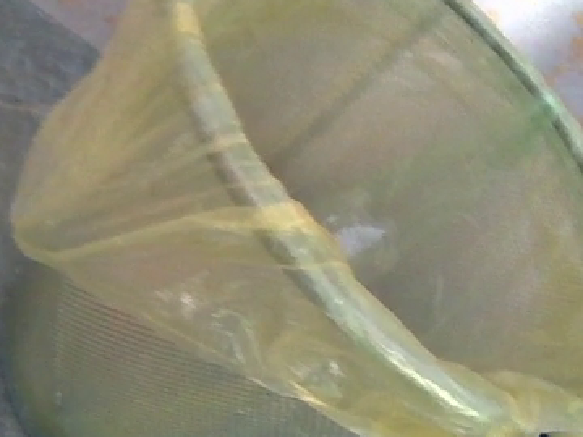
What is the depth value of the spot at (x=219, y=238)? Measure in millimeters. About 179 mm
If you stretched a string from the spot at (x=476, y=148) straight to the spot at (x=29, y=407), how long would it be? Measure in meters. About 0.306 m
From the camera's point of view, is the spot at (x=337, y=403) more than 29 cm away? No
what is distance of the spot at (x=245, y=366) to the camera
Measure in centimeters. About 19.7 cm
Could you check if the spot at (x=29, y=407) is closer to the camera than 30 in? Yes
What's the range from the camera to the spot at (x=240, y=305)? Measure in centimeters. About 18.6 cm
